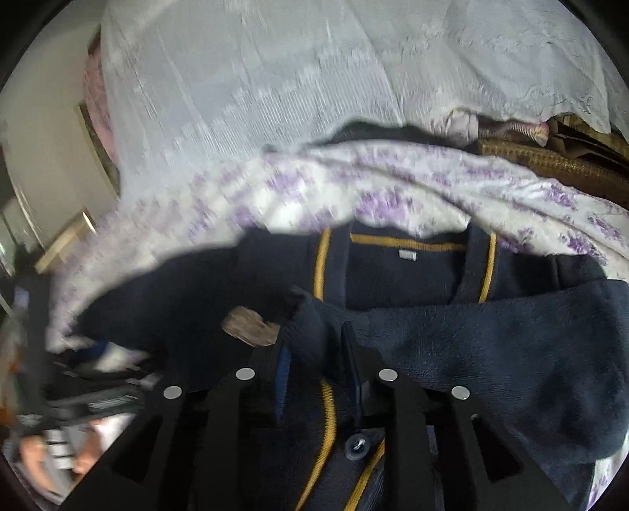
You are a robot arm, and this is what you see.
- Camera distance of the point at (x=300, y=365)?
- From the viewpoint of this photo, the point at (x=300, y=365) is 0.132 m away.
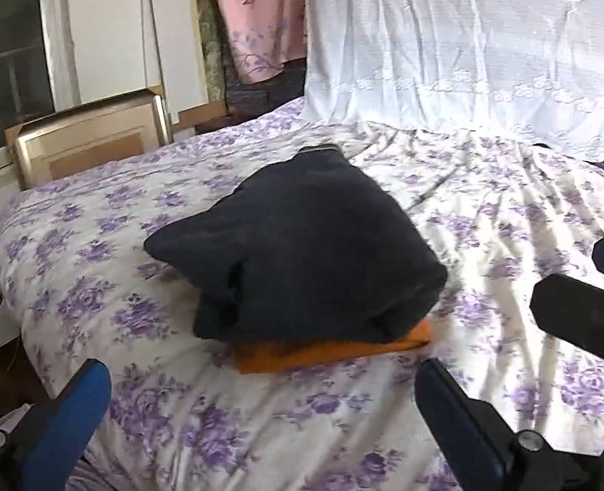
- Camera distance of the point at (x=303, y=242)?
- From the viewpoint of this photo, the point at (x=303, y=242) is 0.240 m away.
